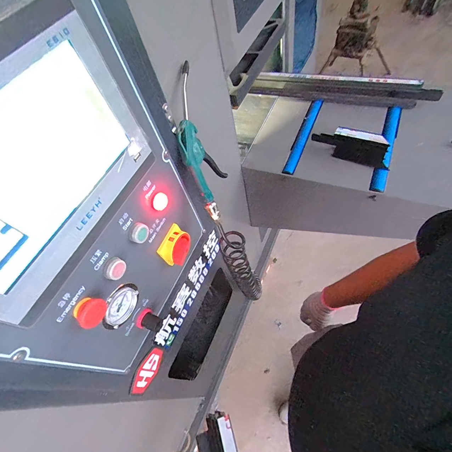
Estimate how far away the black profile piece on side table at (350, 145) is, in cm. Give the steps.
Edges: (311, 135), (386, 153)
Real span ≈ 22.2 cm
Apparent span = √((386 - 311)² + (153 - 135)²) = 77 px
Focal length ≈ 260 px
Distance = focal length · real span / apparent span = 260 · 22.2 / 77 = 75.0 cm
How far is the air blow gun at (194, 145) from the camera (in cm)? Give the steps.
Edges: (185, 61), (216, 220)
Real span ≈ 30.1 cm
Apparent span = √((216 - 185)² + (220 - 61)²) = 162 px
Distance = focal length · real span / apparent span = 260 · 30.1 / 162 = 48.3 cm
